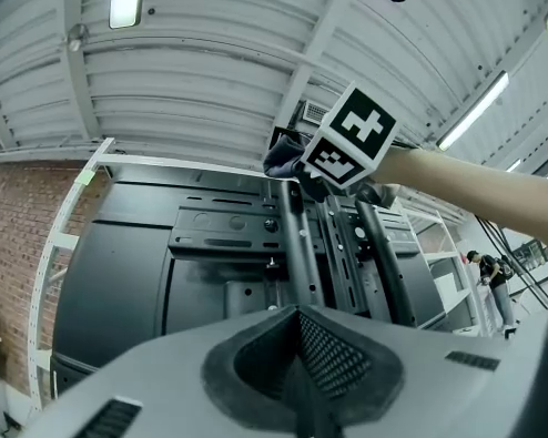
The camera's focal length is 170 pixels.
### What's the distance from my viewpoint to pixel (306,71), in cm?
100.7

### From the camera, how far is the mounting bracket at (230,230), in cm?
30.5

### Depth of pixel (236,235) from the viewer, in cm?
30.1

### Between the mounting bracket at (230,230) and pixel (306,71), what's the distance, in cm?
136.6

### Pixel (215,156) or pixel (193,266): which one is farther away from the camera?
pixel (215,156)

